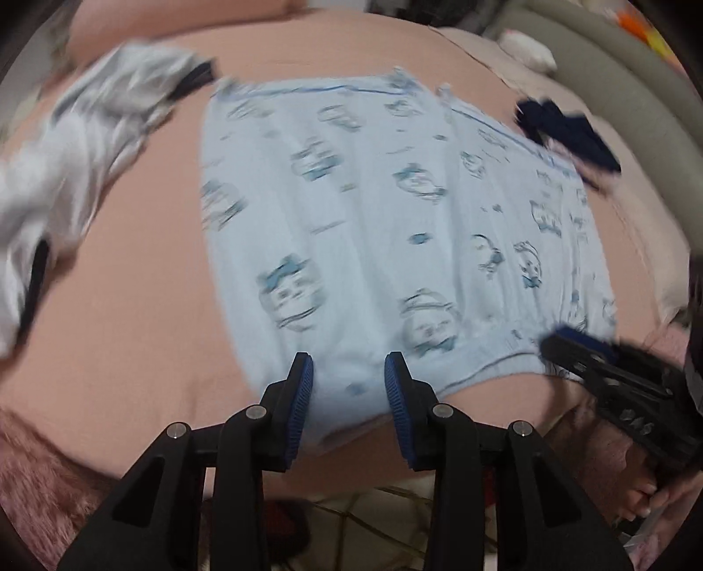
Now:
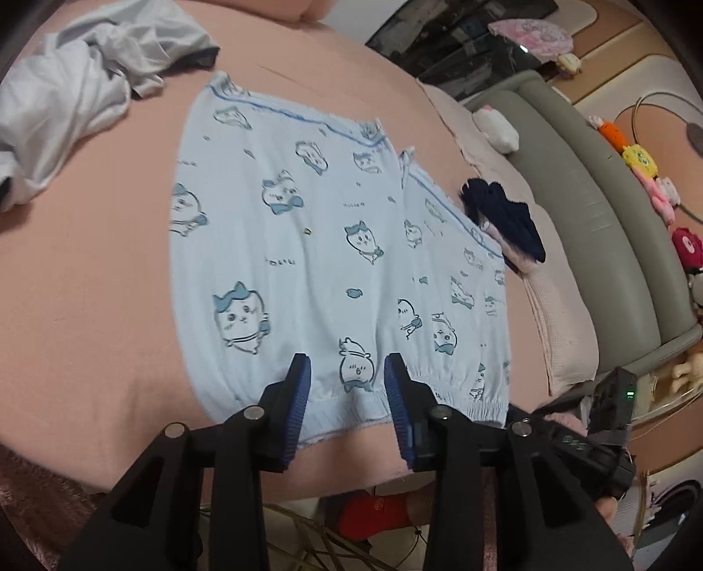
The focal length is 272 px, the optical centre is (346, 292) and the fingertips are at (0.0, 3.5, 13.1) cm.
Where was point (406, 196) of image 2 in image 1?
[456, 129]
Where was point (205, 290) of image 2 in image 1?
[250, 273]
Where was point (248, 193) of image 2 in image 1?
[278, 170]
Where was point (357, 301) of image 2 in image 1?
[424, 247]
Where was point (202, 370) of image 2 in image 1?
[257, 356]
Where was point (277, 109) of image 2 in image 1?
[291, 90]
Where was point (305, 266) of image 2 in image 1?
[357, 222]
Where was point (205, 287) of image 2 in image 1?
[250, 271]
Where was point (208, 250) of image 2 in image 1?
[248, 234]
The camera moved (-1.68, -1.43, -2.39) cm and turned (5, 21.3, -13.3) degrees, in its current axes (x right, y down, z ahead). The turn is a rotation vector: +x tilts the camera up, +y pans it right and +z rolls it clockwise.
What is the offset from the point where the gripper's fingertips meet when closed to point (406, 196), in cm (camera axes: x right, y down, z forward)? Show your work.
Match in image 1: (456, 129)
Lens distortion: too large to triangulate
Depth ≈ 29.8 cm
Right of the camera ≈ 7.1 cm
Down from the camera ≈ -11.3 cm
Offset = (right, down, depth) - fingertips = (7.1, -11.3, 29.8) - (0.0, 3.5, 13.1) = (7.1, -14.8, 16.7) cm
Would the fingertips close on that exact spot? no
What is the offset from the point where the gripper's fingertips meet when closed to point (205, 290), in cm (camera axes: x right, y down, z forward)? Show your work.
Match in image 1: (250, 273)
Lens distortion: too large to triangulate
Depth ≈ 13.2 cm
Right of the camera ≈ -7.6 cm
Down from the camera ≈ -0.1 cm
Offset = (right, down, depth) - fingertips = (-7.6, -0.1, 13.2) - (0.0, 3.5, 13.1) = (-7.6, -3.6, 0.1) cm
Would the fingertips close on that exact spot? no
